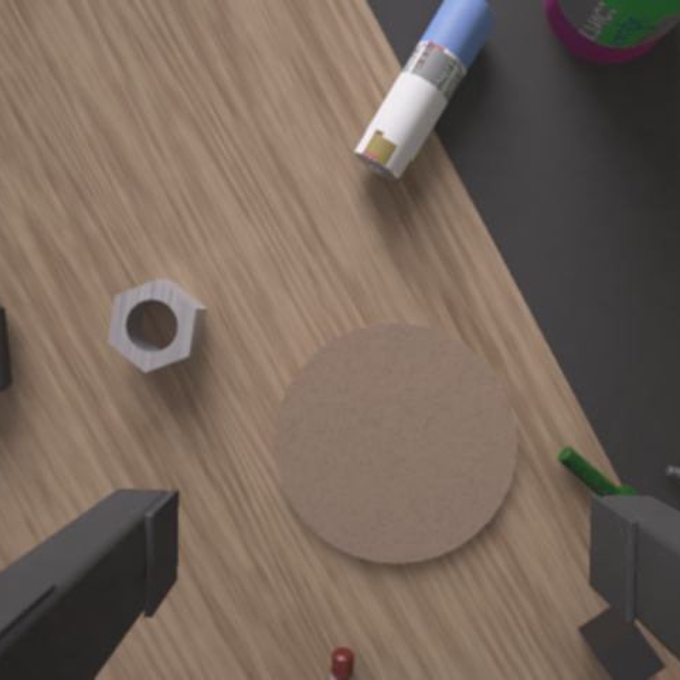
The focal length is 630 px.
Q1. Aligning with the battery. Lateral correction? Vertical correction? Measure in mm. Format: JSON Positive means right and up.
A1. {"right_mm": 21, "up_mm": 137}

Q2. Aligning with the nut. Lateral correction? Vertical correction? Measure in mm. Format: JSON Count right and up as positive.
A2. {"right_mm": -94, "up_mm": 49}

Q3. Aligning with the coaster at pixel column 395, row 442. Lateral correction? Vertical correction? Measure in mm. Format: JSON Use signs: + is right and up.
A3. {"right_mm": 12, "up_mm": 1}

